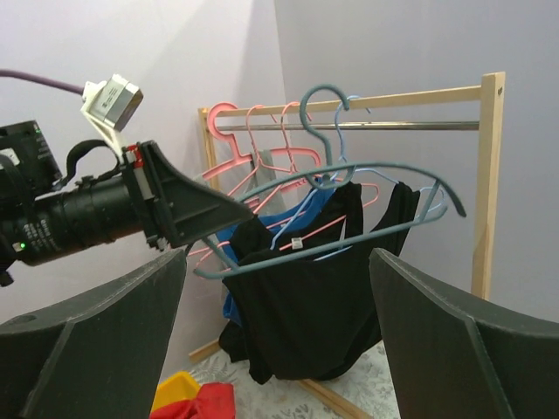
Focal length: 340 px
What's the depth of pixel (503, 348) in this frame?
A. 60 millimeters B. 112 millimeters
A
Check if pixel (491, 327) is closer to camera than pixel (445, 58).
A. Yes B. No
A
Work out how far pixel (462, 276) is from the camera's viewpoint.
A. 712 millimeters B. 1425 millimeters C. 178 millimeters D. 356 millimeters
A
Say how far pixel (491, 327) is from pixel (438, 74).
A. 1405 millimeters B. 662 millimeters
B
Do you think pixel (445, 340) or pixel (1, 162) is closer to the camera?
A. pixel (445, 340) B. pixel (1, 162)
A
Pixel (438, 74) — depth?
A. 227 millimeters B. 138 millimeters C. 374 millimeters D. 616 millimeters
D
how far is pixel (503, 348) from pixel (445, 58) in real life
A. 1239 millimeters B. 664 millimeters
B
